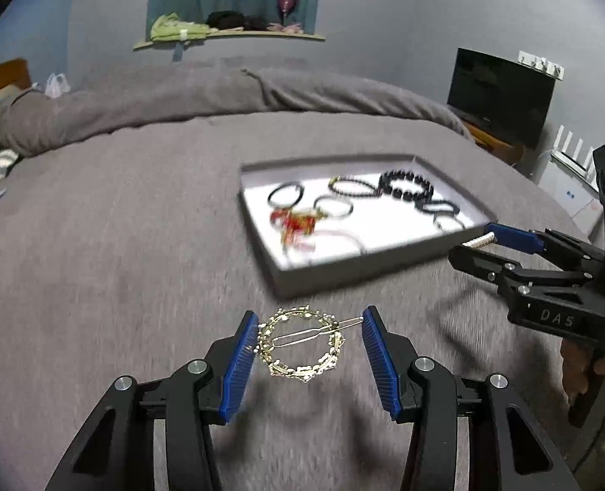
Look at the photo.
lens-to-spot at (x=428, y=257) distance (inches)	10
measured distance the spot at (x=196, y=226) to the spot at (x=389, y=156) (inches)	12
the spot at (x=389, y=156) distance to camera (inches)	15
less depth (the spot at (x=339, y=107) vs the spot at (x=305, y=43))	spot at (x=339, y=107)
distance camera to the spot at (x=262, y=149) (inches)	18
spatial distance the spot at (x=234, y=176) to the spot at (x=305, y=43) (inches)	87
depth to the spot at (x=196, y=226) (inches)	11
